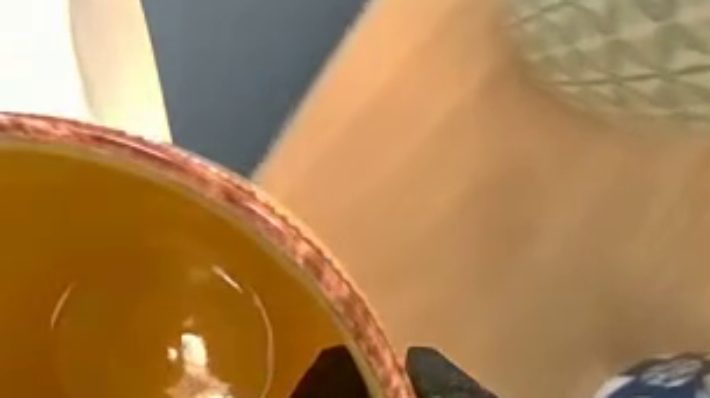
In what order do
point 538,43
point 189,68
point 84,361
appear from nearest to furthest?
point 84,361
point 538,43
point 189,68

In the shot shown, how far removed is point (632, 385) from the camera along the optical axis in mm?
210

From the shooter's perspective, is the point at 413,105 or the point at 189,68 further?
the point at 189,68

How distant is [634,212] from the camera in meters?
0.220

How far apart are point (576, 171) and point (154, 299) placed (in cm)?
12.7

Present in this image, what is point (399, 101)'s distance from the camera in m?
0.206

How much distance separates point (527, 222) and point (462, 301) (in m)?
0.029

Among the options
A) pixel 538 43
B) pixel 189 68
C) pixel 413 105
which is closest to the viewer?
pixel 538 43

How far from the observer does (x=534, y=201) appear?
0.214 meters

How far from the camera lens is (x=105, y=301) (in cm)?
14.0

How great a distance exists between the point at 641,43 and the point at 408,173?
79 millimetres

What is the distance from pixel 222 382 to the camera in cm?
14.4

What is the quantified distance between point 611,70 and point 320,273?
109 mm

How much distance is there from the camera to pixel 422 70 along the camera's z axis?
20.7 cm

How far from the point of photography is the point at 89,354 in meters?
0.140

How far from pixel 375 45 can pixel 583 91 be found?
0.055 meters

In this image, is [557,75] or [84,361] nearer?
[84,361]

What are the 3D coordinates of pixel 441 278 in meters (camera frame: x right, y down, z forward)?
(0.023, 0.022, 0.209)

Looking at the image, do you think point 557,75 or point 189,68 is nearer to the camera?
point 557,75

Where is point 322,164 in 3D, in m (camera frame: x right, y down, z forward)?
(-0.009, -0.009, 0.203)

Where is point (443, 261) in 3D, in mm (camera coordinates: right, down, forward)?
(24, 17, 209)

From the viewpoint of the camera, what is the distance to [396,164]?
0.677ft

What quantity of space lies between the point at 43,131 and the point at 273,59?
0.575 ft
